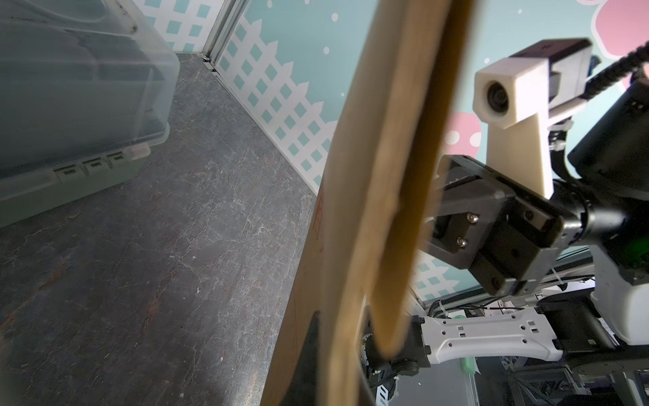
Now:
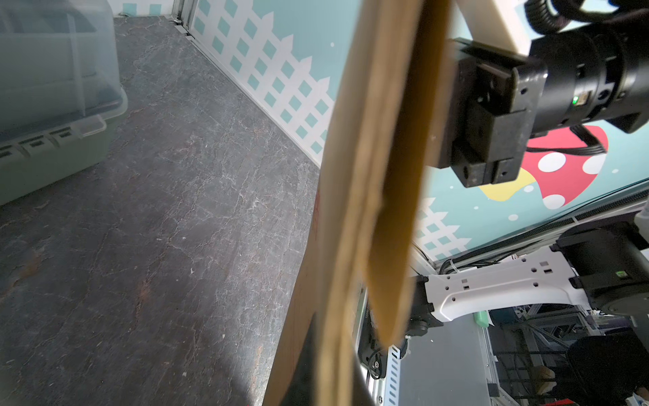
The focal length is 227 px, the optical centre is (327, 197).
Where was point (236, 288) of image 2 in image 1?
[237, 311]
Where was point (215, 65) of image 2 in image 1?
[235, 99]
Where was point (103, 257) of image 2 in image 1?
[121, 270]
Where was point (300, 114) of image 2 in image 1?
[307, 149]
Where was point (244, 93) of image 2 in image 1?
[258, 126]
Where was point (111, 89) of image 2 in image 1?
[158, 122]
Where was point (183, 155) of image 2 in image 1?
[201, 179]
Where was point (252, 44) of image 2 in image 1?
[270, 85]
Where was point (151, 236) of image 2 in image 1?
[165, 253]
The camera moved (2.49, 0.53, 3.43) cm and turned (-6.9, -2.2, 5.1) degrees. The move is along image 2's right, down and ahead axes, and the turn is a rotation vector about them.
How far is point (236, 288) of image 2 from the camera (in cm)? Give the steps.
In image 1: (237, 311)
Lens distortion: small, but non-square pixels can throw off triangulation
Depth by eye ≈ 35.1 cm
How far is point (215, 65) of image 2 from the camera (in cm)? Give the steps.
In image 1: (235, 99)
Lens distortion: small, but non-square pixels can throw off triangulation
Depth by eye ≈ 55.9 cm
